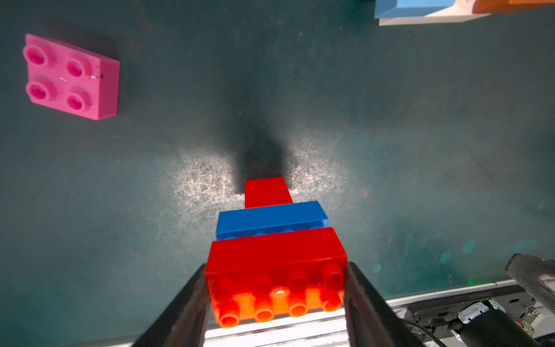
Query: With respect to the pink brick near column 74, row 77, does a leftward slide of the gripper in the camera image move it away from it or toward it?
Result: Toward it.
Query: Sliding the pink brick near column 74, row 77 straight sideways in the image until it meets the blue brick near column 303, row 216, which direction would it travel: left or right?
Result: Right.
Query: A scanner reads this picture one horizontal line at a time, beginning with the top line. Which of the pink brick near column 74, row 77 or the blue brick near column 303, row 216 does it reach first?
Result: The pink brick.
